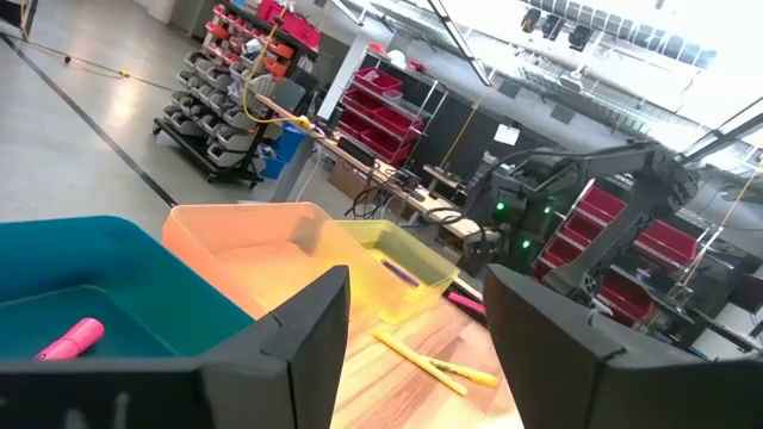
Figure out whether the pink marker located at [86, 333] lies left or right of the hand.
Left.
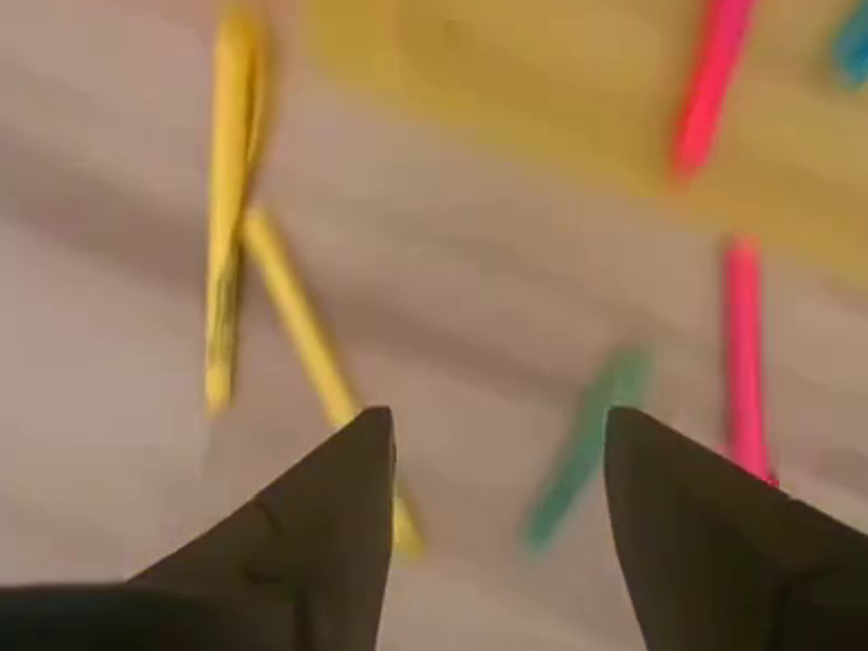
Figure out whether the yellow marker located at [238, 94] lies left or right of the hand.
Left.
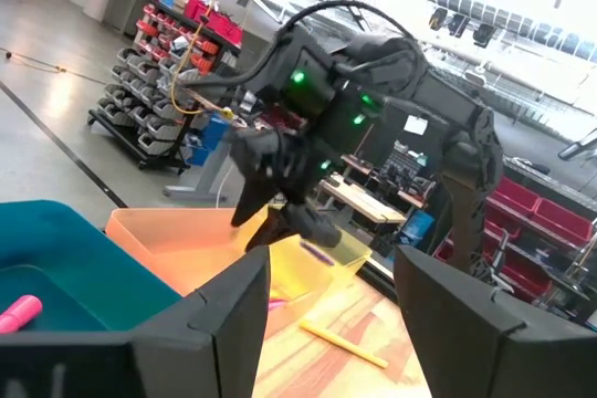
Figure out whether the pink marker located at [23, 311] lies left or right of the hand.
Left.
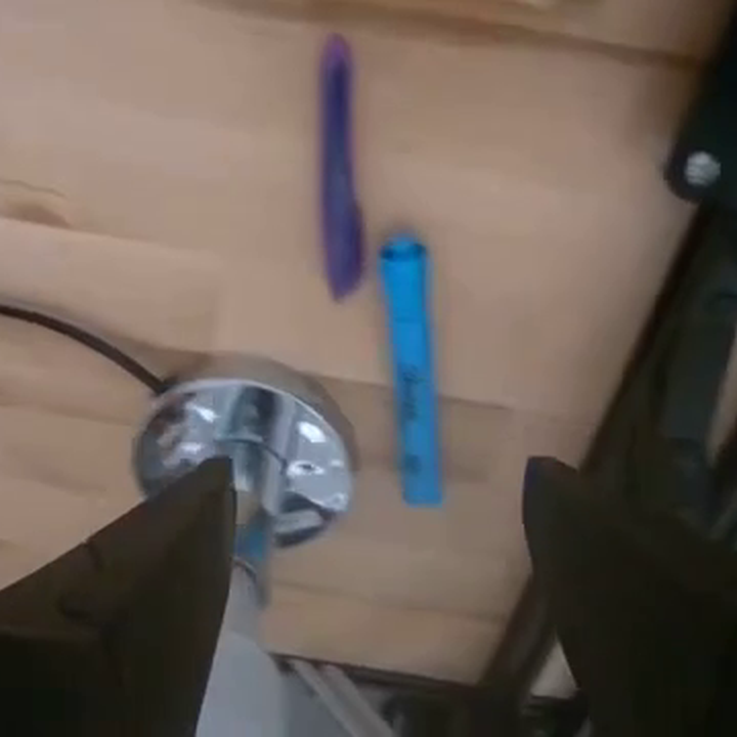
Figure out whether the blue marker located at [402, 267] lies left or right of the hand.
Right.
